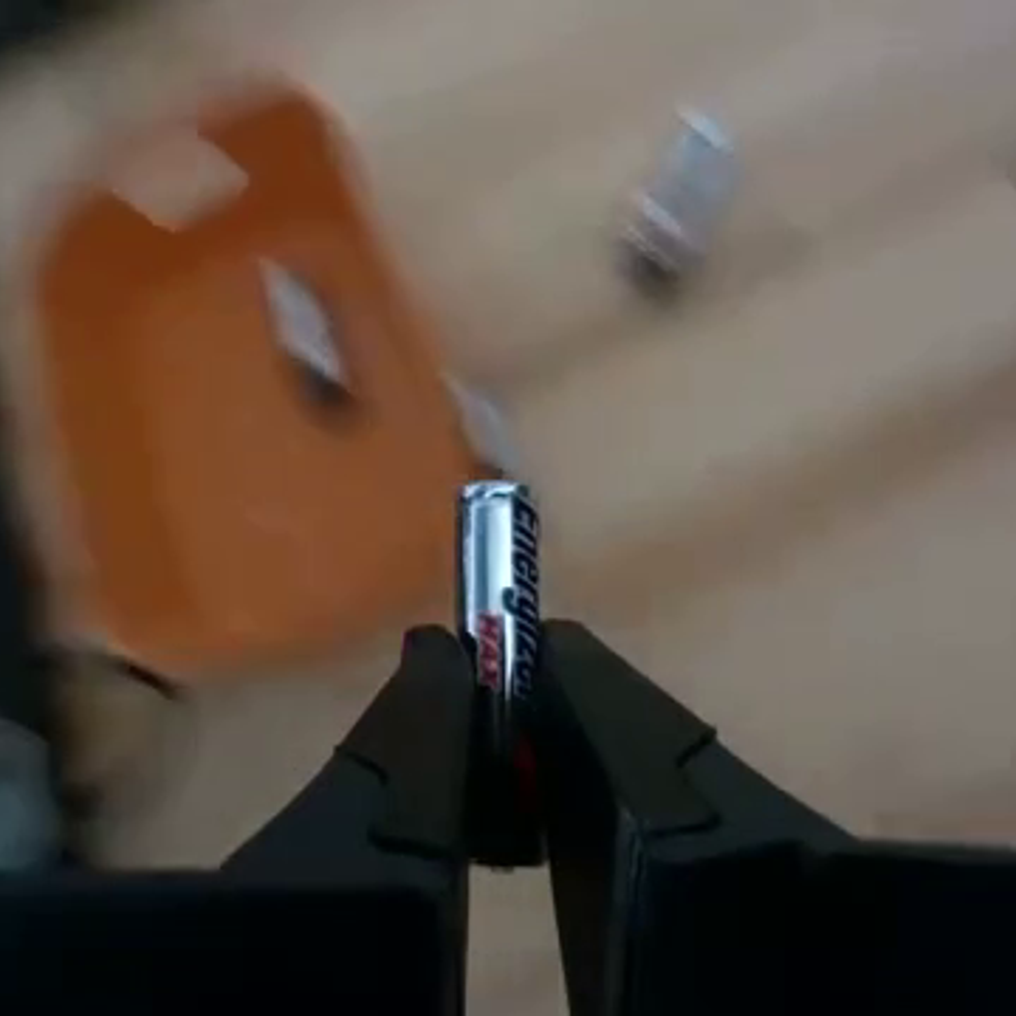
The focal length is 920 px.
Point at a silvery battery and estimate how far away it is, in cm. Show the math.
Pixel: (681, 198)
Edge pixels: (647, 183), (720, 220)
Size in the image = sqrt((720 - 647)^2 + (220 - 183)^2) = 82 px
Actual size: about 2.5 cm
Depth = focal length * actual size / size in the image = 920 * 2.5 / 82 = 28.0 cm
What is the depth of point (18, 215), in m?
0.357
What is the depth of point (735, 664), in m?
0.227
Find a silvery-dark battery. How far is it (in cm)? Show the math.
Pixel: (500, 523)
Edge pixels: (499, 484), (499, 865)
Size in the image = 865 - 484 = 381 px
Actual size: about 3.8 cm
Depth = focal length * actual size / size in the image = 920 * 3.8 / 381 = 9.2 cm
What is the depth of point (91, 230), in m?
0.282
